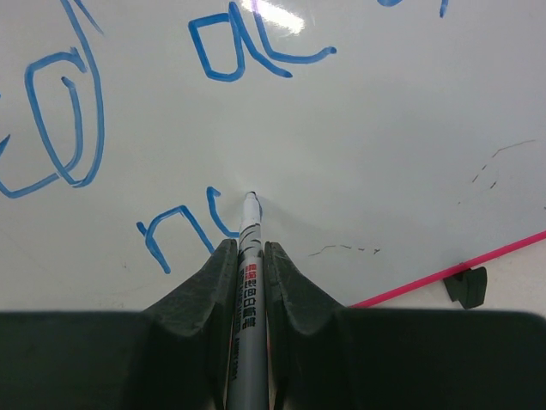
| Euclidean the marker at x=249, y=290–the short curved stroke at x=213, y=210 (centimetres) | 8.2 |
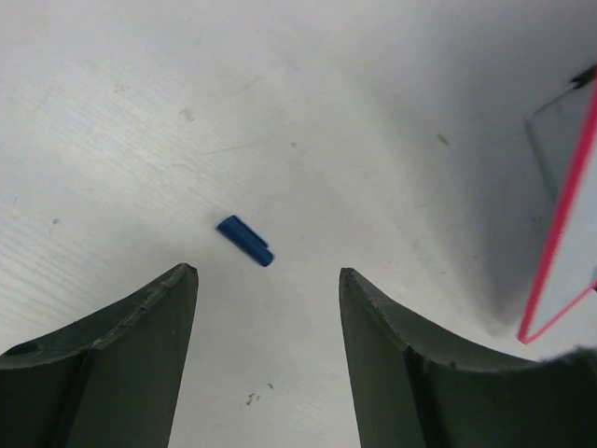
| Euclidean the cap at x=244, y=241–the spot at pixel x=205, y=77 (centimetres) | 10.6 |
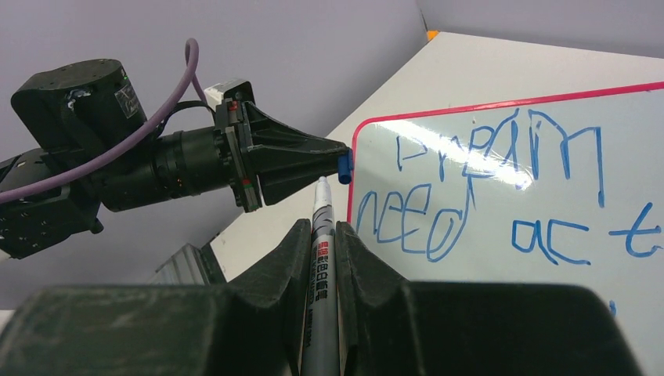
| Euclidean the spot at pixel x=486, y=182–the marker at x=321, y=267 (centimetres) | 26.4 |
